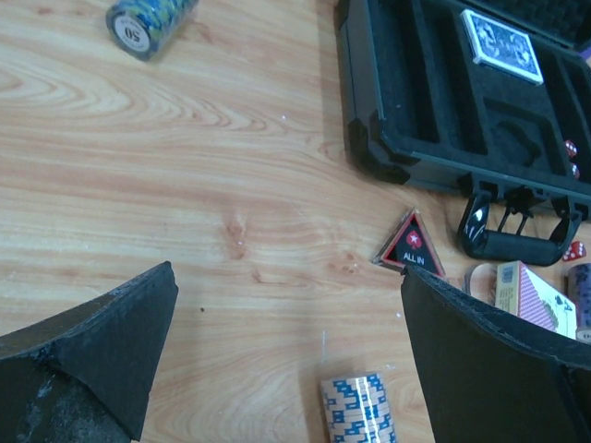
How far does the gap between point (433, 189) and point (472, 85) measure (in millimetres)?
106

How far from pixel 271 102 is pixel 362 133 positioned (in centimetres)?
8.0

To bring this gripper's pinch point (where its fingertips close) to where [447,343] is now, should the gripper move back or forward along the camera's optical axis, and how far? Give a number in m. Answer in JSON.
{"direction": "back", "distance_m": 0.042}

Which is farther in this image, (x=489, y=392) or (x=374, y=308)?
(x=374, y=308)

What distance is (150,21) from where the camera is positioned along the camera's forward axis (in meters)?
0.269

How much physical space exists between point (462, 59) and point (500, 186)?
0.134m

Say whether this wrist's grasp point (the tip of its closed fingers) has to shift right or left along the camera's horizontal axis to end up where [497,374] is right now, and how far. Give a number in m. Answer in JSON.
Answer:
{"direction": "right", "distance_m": 0.045}

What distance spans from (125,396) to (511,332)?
0.312ft

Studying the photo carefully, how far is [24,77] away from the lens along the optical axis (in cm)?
25.7

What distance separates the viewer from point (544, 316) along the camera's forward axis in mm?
333

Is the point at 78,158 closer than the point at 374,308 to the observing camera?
Yes

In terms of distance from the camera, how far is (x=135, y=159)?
0.268 m

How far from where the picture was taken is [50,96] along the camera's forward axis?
259mm

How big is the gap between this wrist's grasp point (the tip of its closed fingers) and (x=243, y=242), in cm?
13.3

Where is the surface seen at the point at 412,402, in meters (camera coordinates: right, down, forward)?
(0.084, 0.131, 0.285)

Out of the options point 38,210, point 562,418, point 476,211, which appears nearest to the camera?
point 562,418

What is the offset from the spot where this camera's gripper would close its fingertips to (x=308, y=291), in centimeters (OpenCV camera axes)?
(1.2, 3.1, 13.5)

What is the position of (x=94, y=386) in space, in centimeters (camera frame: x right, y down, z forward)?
(-4.4, 3.6, 8.6)

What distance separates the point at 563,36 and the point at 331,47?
31.5 centimetres

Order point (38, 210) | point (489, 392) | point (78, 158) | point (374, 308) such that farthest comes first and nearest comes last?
point (374, 308) > point (78, 158) > point (38, 210) > point (489, 392)

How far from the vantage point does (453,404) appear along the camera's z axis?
0.337 ft

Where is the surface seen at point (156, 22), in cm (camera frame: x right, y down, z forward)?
(-9.5, -13.7, 27.2)

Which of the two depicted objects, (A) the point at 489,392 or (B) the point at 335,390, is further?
(B) the point at 335,390

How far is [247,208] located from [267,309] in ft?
0.242

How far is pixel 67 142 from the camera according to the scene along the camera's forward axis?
0.830ft

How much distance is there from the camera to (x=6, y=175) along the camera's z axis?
232 millimetres

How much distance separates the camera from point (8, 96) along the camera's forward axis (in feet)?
0.816
